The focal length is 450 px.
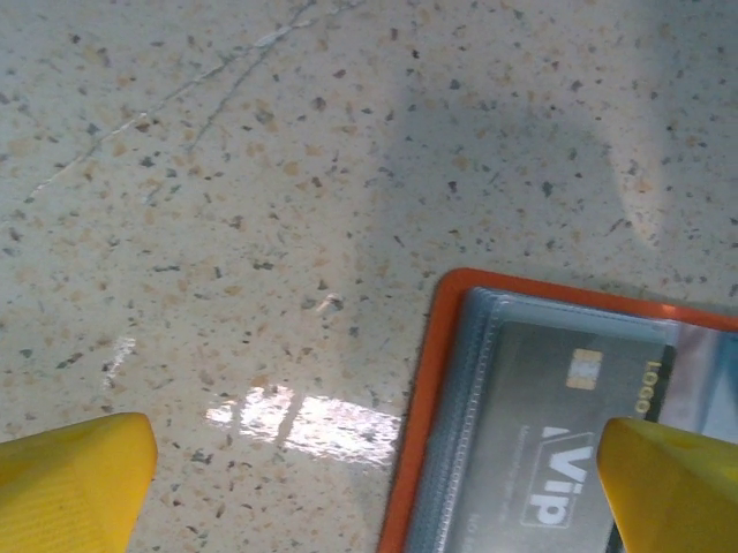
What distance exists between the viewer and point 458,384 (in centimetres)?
12.5

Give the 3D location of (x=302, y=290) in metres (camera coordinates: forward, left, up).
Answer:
(0.121, 0.018, -0.004)

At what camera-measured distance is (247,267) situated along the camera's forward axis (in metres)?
0.118

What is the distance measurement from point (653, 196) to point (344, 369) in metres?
0.104

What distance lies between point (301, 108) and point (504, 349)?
0.083m

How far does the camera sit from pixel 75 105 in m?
0.106

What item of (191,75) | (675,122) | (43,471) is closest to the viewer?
(43,471)

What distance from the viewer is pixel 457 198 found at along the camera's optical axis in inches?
4.85

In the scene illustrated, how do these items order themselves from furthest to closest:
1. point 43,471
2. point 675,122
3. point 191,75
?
point 675,122, point 191,75, point 43,471

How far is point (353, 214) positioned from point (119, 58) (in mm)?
67

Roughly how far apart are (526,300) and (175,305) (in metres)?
0.095

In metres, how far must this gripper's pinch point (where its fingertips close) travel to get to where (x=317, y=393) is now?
0.037

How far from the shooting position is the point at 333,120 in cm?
11.5

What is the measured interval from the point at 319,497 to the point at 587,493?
79mm

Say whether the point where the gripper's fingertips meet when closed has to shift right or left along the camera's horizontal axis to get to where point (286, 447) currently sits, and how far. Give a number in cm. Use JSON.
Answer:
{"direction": "left", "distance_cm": 2.5}

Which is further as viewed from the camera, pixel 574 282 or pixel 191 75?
pixel 574 282

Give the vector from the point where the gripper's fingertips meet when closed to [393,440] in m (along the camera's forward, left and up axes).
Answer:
(0.039, -0.006, -0.014)

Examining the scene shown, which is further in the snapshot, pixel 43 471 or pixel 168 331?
pixel 168 331

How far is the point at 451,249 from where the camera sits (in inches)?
4.93

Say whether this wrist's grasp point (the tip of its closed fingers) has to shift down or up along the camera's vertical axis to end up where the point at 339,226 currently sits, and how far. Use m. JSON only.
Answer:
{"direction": "up", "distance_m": 0.047}

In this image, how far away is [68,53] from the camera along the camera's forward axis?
10.4 cm

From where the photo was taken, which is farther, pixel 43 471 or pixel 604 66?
pixel 604 66

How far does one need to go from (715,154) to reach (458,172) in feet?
0.263

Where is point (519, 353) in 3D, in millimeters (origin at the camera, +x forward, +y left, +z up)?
(121, -41, -21)

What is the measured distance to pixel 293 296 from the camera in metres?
0.121

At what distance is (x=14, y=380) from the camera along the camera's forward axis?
11.4cm

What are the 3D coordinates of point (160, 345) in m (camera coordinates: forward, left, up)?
(0.118, 0.055, -0.018)
